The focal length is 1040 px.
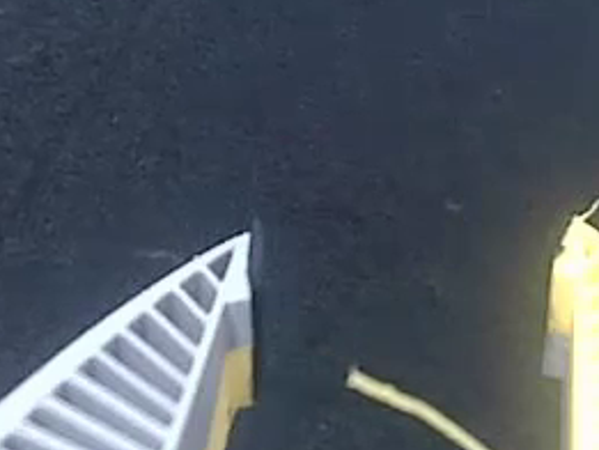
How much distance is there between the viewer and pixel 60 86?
0.981ft

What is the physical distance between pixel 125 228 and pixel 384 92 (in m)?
0.103

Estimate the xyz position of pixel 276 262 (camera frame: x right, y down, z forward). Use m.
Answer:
(-0.006, 0.010, 0.276)

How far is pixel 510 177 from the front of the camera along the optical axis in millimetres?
321

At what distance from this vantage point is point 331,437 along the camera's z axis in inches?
9.46

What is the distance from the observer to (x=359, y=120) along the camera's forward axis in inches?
12.63

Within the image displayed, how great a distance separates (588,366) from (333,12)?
0.855ft

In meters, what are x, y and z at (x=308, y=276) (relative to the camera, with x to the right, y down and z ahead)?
(0.002, 0.013, 0.275)

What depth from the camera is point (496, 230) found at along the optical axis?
0.304m

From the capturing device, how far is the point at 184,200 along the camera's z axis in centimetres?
28.3

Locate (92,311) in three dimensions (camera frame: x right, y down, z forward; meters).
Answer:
(-0.047, 0.019, 0.249)

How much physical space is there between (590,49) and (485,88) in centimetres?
5.8

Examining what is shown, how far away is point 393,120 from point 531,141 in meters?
0.047

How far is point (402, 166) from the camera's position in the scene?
31.2cm

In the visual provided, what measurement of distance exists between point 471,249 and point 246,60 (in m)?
0.092

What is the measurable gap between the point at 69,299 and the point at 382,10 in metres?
0.166

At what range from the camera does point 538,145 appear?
33.5cm

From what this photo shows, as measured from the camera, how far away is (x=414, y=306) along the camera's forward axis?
27.7 cm
